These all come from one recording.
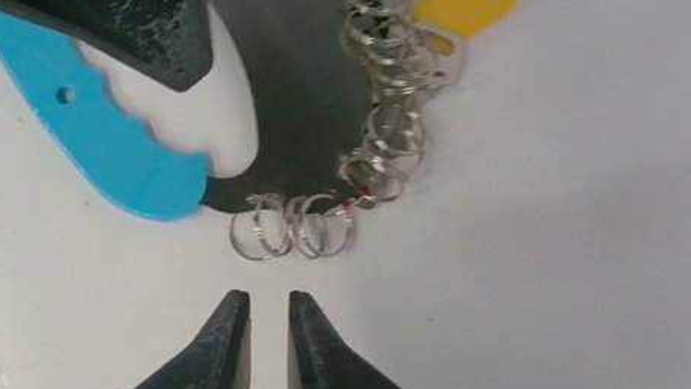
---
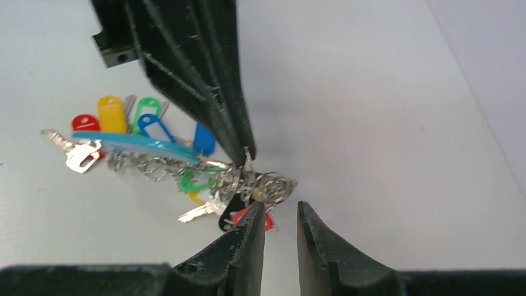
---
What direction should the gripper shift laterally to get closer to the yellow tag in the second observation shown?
left

